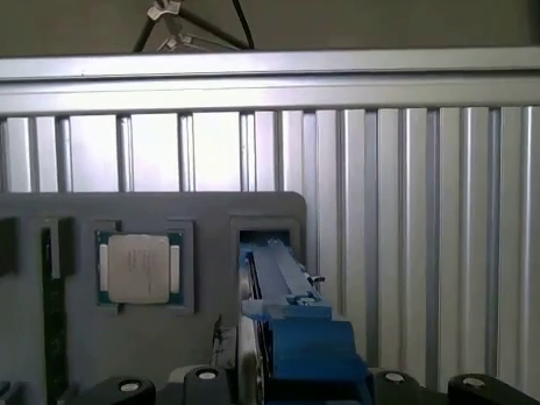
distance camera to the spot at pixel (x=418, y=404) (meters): 0.09
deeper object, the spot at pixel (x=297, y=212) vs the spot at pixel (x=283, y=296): spot at pixel (x=297, y=212)
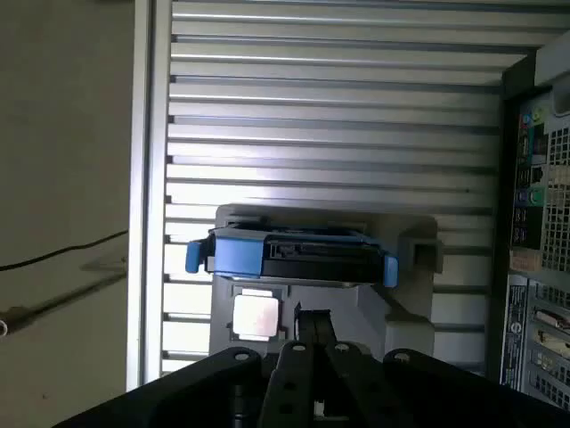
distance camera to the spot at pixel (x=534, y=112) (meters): 0.30
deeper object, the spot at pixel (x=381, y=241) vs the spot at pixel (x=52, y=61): spot at pixel (x=52, y=61)
